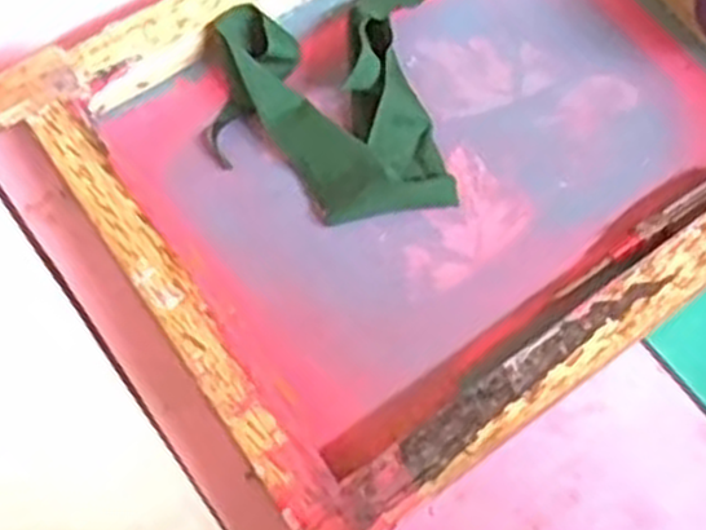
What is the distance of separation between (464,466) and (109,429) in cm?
21.1

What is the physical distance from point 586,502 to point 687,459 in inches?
2.71

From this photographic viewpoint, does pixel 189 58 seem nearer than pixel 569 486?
No

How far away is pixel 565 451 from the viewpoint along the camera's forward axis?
2.019 ft

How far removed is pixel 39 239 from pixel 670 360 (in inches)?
16.03

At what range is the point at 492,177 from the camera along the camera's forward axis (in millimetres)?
678

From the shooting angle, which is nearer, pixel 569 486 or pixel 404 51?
pixel 569 486

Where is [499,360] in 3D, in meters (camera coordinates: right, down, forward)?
(0.090, 0.058, 0.623)

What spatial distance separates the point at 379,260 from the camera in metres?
0.655

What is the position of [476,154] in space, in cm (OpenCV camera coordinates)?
(8.3, -7.5, 68.2)

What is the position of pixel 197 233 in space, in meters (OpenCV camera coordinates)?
(-0.099, -0.021, 0.657)

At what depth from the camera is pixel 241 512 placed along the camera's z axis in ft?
1.954

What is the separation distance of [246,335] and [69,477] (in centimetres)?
13.0

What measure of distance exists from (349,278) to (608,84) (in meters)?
0.232

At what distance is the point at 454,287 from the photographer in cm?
65.4

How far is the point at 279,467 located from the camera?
57.6 centimetres

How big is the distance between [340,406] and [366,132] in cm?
18.0

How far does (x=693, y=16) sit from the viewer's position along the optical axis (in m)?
0.694

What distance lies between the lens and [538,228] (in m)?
0.664

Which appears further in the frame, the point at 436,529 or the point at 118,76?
the point at 118,76

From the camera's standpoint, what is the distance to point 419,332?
25.42 inches
